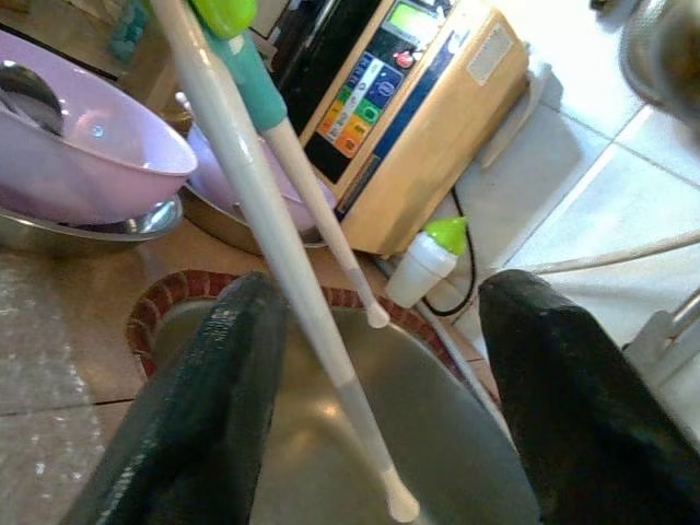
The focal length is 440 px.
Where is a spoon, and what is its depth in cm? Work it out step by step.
Location: (42, 106)
Endpoints: (21, 116), (41, 79)
Span in pixels = √((41 − 21)² + (116 − 79)²) = 42 px
Actual span ≈ 1.7 cm
Distance = focal length × actual span / span in pixels = 440 × 1.7 / 42 = 17.8 cm
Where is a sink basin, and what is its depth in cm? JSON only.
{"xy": [329, 483], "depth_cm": 42.6}
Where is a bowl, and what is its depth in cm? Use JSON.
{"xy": [117, 163], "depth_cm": 20.6}
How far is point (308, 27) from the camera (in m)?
0.505
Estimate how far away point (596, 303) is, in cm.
46.0
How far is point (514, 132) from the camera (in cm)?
51.7
